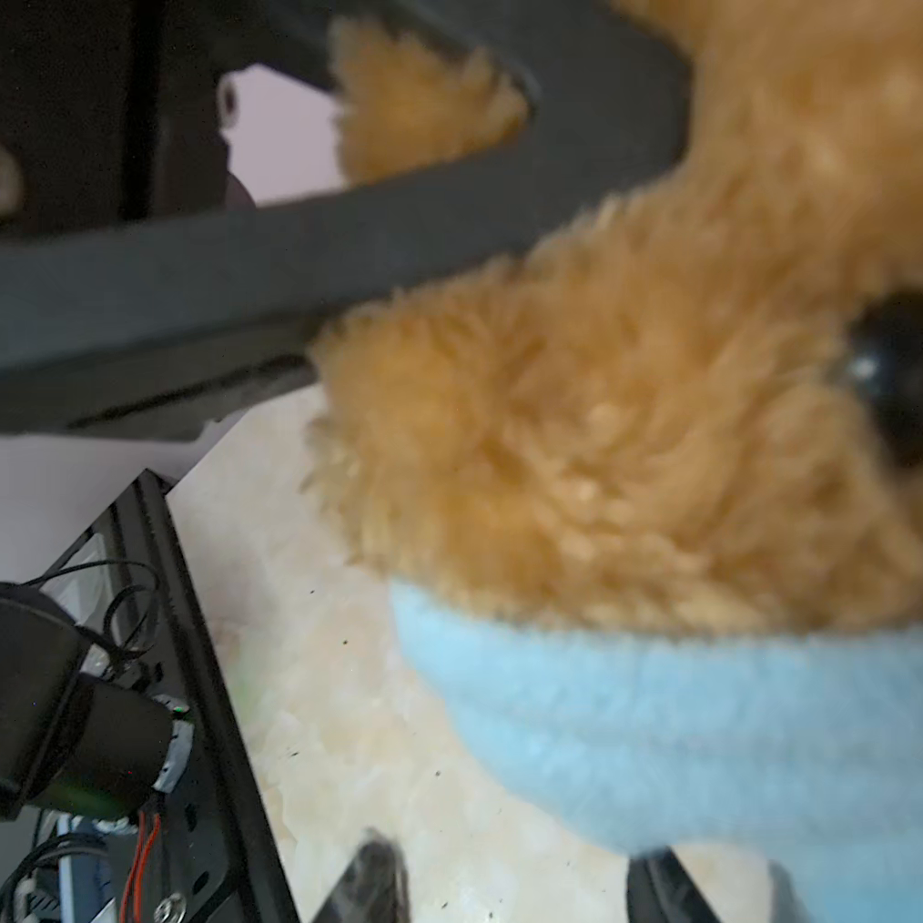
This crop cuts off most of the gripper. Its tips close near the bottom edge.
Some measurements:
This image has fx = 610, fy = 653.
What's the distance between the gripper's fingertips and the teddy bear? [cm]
7.5 centimetres.
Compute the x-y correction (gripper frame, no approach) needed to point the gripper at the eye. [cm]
3.4 centimetres to the right, 7.8 centimetres up.
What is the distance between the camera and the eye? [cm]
5.0 centimetres.
